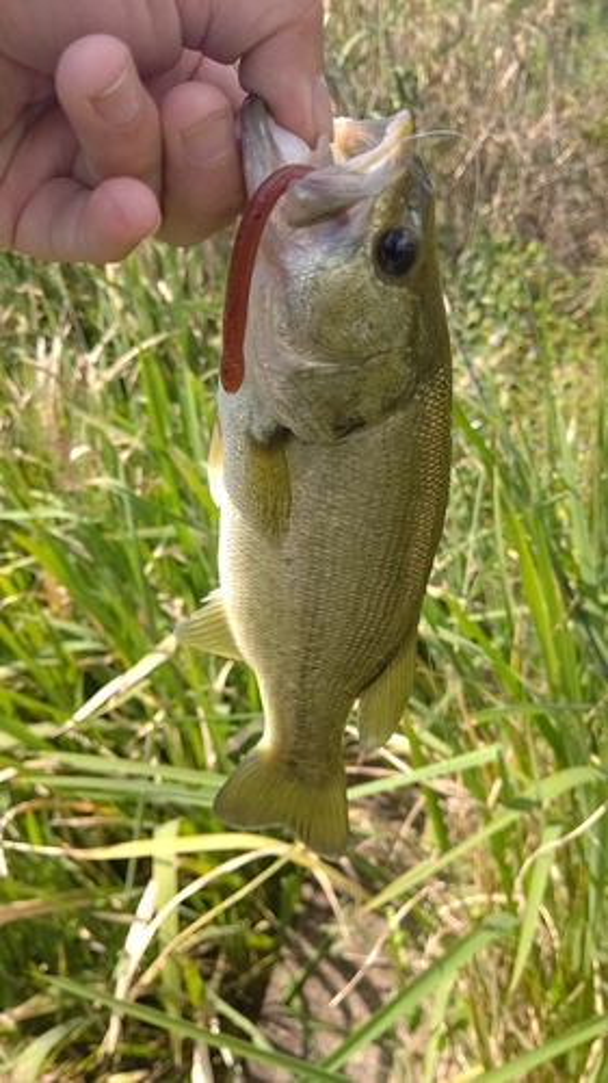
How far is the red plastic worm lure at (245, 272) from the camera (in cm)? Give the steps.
Opposite edges: (294, 164), (222, 386)
Real size ≈ 4.9 cm
Size in pixels = √((294 - 222)² + (386 - 164)²) = 233 px
Focal length ≈ 800 px
Distance from the camera = focal length · real size / size in pixels = 800 · 4.9 / 233 = 16.8 cm
